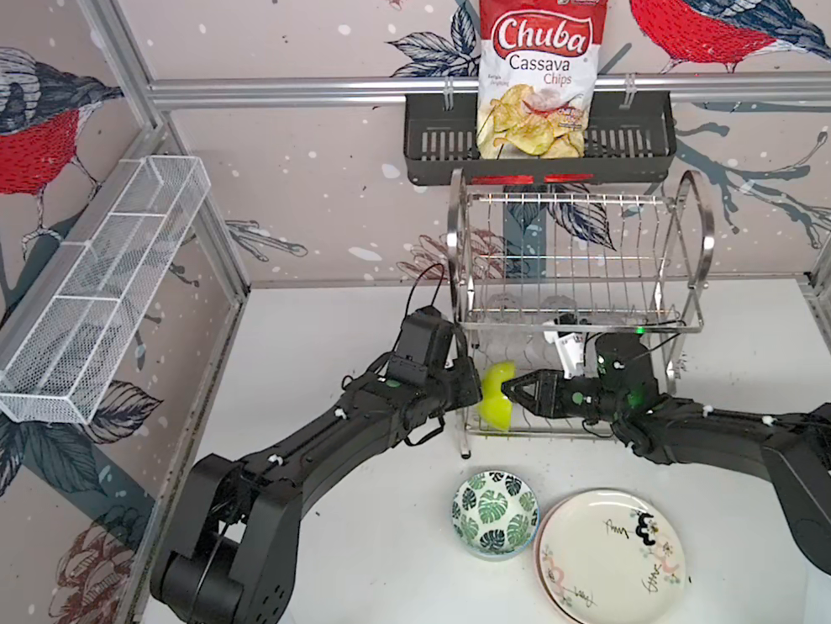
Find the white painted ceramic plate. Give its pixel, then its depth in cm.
(611, 562), 84.5 cm
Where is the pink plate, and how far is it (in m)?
(539, 574), 0.825 m
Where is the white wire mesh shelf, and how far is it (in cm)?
(61, 371), 70.8 cm
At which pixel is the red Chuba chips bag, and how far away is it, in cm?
(539, 42), 84.4 cm
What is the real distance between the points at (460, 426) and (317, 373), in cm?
33.3
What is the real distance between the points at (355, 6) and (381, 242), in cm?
44.3
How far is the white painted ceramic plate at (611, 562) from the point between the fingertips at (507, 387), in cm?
28.3
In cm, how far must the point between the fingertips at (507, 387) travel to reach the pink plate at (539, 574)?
26.4
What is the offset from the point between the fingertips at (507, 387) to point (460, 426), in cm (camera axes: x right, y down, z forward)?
-7.1, 6.1, 1.6
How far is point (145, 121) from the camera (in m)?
0.965
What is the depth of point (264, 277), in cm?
126.4
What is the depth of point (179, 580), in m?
0.469
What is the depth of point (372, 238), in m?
1.208
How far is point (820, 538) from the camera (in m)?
0.518
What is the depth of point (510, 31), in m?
0.839
